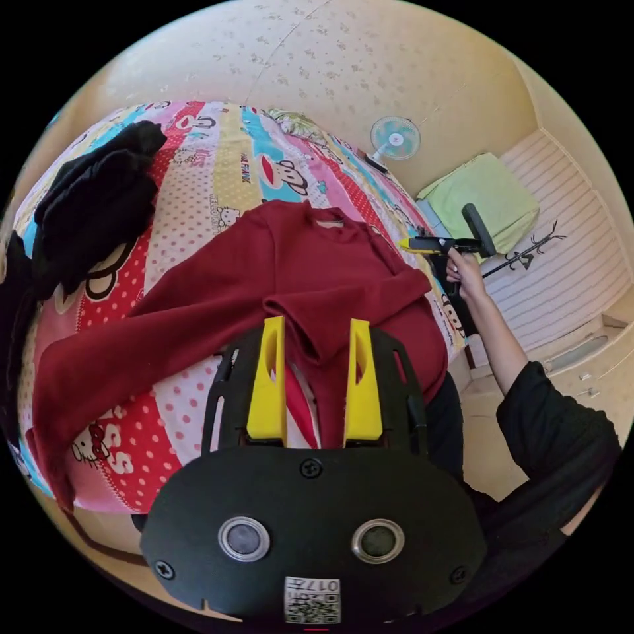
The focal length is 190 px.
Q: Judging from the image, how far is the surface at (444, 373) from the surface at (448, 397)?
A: Approx. 8.2 cm.
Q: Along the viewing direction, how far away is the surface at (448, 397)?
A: Approx. 43.1 cm.
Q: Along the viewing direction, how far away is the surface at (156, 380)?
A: Approx. 14.2 cm.
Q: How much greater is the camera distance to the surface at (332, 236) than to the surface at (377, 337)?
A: Approx. 28.1 cm.
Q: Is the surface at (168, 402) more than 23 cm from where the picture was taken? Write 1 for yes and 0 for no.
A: 0
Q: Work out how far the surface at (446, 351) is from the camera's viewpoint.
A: Approx. 44.0 cm.
